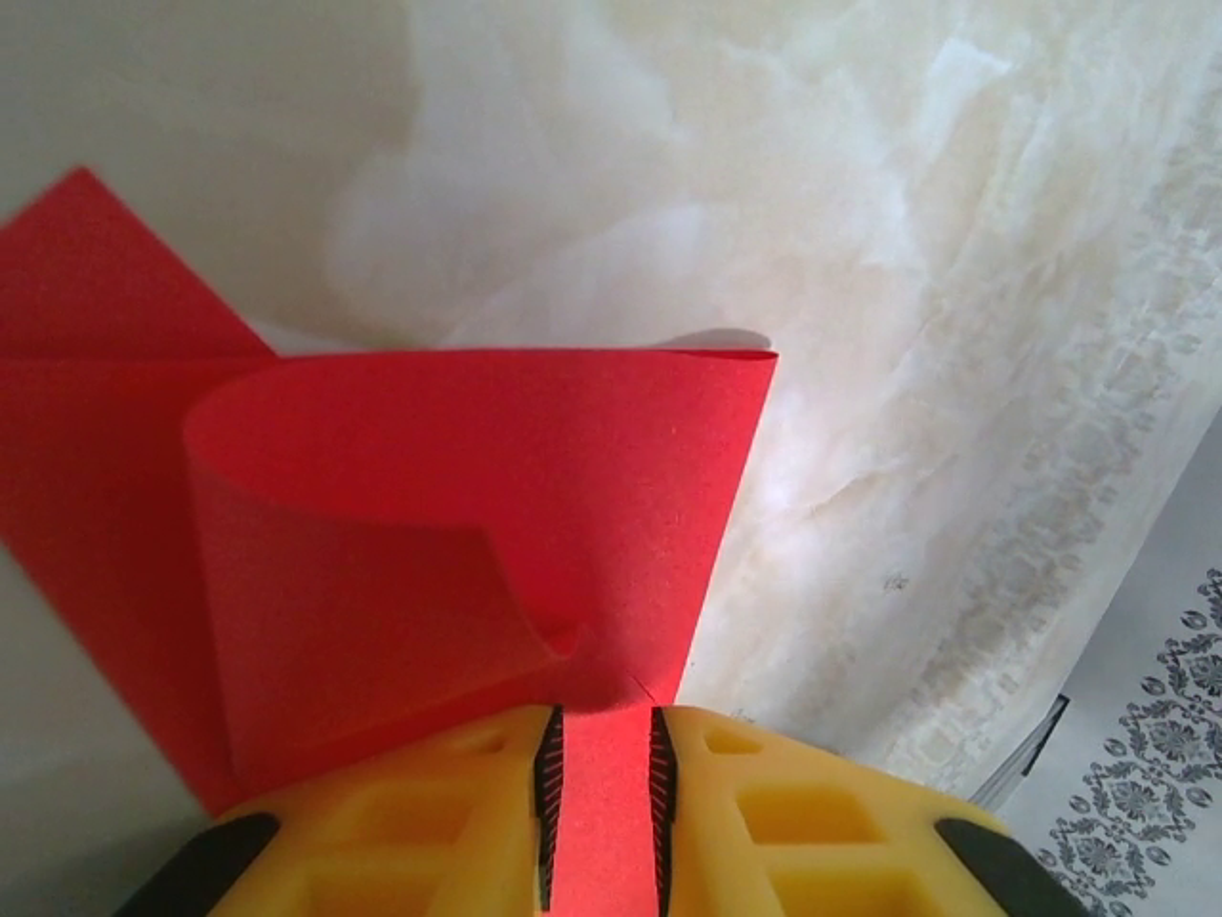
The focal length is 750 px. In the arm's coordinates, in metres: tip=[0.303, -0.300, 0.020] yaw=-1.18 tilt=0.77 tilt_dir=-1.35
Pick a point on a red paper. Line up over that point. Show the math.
Red paper: pixel (319, 562)
Where the gripper would land: (585, 722)
Offset right in the picture ≈ -0.027 m
Offset up in the picture ≈ 0.040 m
Picture right, in the arm's axes = (cos(yaw), sin(yaw)) = (cos(-1.18), sin(-1.18)) = (0.381, -0.925)
Picture up, in the arm's axes = (-sin(yaw), cos(yaw)) = (0.925, 0.381)
Move = offset right × picture right + offset up × picture up = -0.027 × (0.381, -0.925) + 0.040 × (0.925, 0.381) = (0.027, 0.040) m
Goal = tip + move = (0.303, -0.300) + (0.027, 0.040) = (0.330, -0.260) m
Distance to move = √(0.027² + 0.040²) = 0.048 m
Lined up before the move (within 0.02 m)? 0.048 ≥ 0.02, so no
